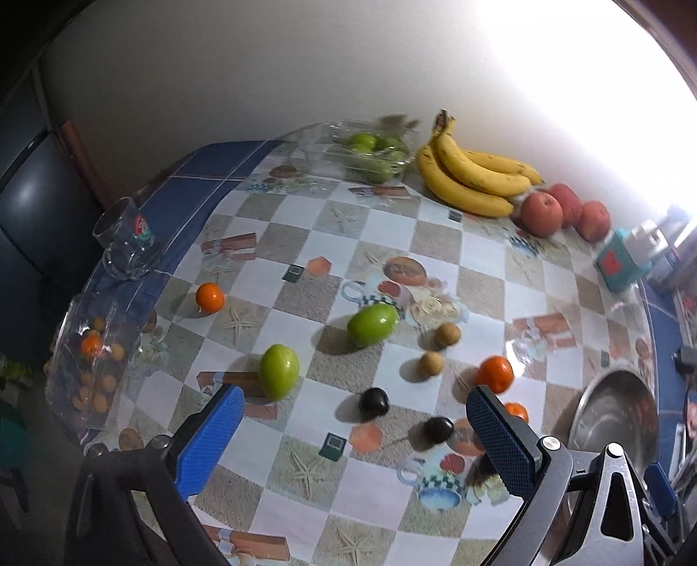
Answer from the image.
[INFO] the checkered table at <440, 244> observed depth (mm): 333
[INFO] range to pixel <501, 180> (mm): 317
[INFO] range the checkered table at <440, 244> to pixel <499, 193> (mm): 134
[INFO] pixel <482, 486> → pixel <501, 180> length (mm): 393
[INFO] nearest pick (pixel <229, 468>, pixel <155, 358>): pixel <229, 468>
